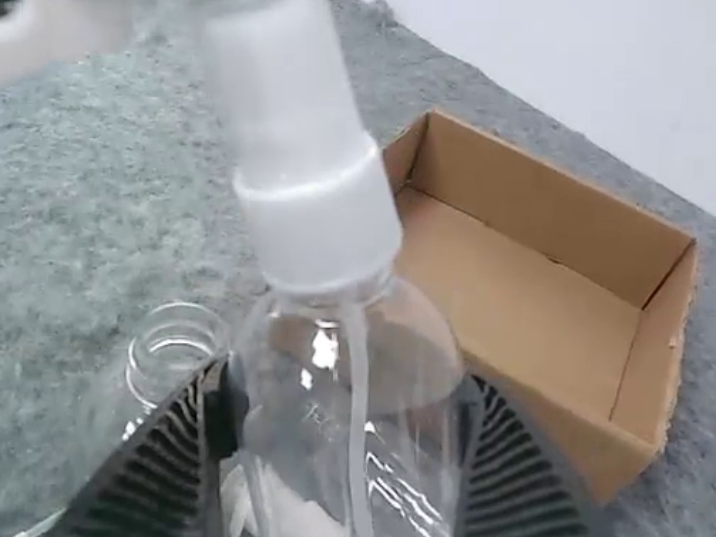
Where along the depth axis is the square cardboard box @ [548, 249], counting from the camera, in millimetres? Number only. 441
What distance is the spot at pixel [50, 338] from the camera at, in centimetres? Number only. 29.8
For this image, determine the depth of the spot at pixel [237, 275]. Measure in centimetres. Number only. 35.4
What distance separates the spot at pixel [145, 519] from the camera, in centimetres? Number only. 8.9
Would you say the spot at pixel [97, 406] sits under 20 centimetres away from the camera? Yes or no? no
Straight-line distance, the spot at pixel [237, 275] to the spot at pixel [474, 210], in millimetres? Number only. 189
